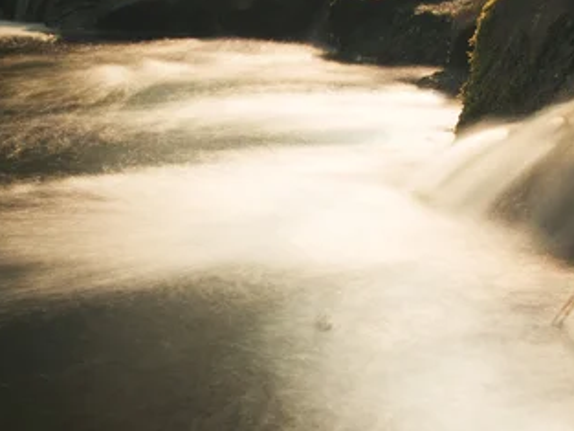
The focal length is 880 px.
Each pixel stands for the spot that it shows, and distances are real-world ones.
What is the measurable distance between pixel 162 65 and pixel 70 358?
516 centimetres

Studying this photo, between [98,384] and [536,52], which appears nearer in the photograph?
[98,384]

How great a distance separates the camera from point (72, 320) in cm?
265

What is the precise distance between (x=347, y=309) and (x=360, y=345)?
244 millimetres

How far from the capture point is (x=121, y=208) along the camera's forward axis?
3758 millimetres

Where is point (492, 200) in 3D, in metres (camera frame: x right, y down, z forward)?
(0.82, -0.06, 3.53)

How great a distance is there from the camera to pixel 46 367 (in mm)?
2365

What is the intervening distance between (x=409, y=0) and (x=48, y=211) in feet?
16.0

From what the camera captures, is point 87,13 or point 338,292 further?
point 87,13

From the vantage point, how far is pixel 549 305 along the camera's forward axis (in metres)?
2.74

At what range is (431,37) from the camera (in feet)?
24.1

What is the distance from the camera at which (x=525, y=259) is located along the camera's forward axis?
123 inches

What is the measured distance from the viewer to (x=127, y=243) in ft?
10.9

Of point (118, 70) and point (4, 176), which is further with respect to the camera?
point (118, 70)

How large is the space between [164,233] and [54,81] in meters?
3.49

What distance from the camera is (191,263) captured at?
10.2 ft

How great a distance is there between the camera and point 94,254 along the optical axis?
10.5 ft

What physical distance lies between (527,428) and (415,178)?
2.10 meters

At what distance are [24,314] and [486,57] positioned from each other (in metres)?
2.81

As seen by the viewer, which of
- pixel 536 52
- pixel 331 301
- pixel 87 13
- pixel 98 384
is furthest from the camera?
pixel 87 13

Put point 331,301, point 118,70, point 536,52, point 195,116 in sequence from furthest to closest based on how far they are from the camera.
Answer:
point 118,70
point 195,116
point 536,52
point 331,301

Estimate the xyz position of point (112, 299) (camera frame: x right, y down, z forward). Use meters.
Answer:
(-0.55, 0.26, 2.79)

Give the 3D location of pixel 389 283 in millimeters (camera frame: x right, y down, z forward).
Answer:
(337, 222, 2916)
